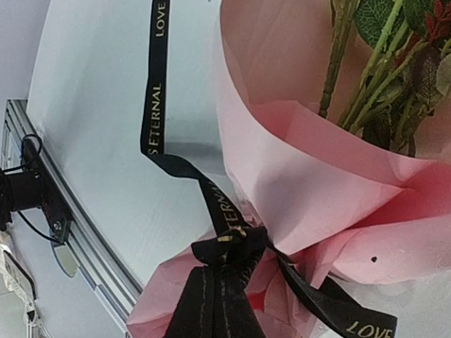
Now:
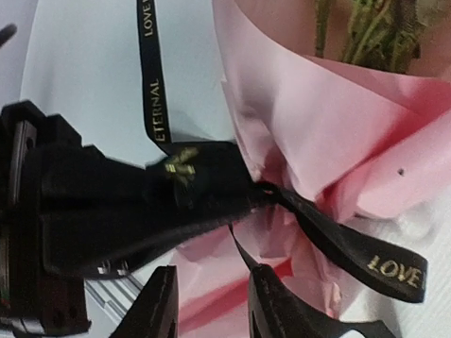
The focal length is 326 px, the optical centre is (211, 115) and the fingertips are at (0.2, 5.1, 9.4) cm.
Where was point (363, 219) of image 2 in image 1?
[339, 279]
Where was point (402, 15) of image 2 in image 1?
[421, 77]
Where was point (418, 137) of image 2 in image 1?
[397, 232]
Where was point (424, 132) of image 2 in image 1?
[403, 228]
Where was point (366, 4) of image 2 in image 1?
[385, 54]
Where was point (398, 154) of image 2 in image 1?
[375, 242]
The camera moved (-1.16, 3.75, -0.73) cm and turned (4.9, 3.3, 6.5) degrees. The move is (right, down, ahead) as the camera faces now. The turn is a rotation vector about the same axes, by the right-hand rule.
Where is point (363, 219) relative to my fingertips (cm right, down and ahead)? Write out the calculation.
Same point in image 1: (339, 279)
Lens distortion: too large to triangulate
Depth by eye ~ 14.9 cm
Right of the camera ~ 7.8 cm
Down from the camera ~ 5.3 cm
From the fingertips = (right, down, depth) - fingertips = (7.8, 5.3, 14.9) - (0.2, 5.1, 9.4) = (7.6, 0.2, 5.5) cm
If I closed now, would that point be between the fingertips? no
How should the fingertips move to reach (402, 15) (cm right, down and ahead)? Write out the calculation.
Same point in image 1: (421, 77)
Lens distortion: too large to triangulate
Depth by eye ~ 15.6 cm
Right of the camera ~ 10.7 cm
Down from the camera ~ -5.6 cm
From the fingertips = (right, down, depth) - fingertips = (10.7, -5.6, 15.6) - (0.2, 5.1, 9.4) = (10.5, -10.7, 6.2) cm
If I closed now, would that point be between the fingertips? no
